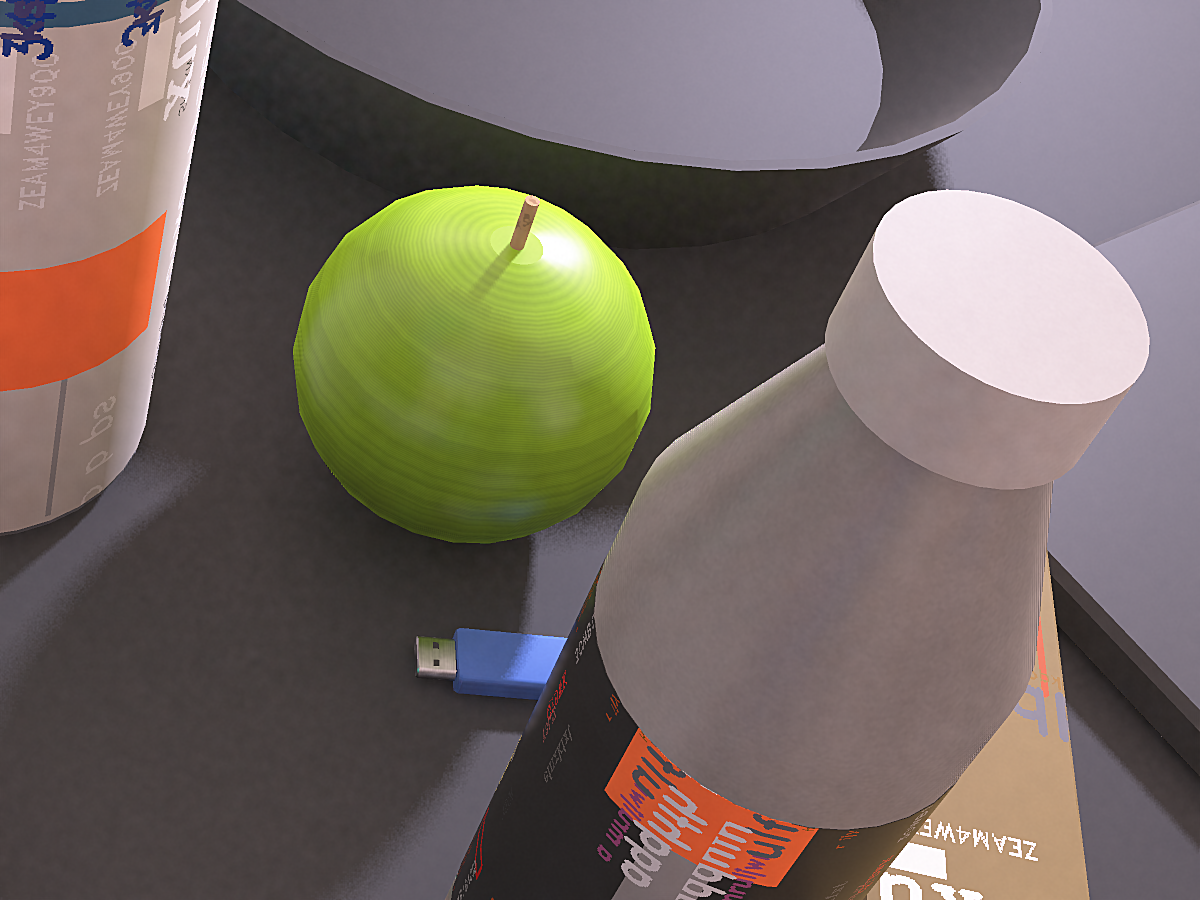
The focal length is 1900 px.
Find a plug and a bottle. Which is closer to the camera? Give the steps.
Plug: pixel (489, 662), depth ≈ 33.0 cm
Bottle: pixel (824, 583), depth ≈ 20.0 cm
Comparison: 20.0 < 33.0
Closer to the camera: bottle
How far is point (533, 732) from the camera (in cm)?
25.1
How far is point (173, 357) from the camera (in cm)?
36.1
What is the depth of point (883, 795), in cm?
21.5
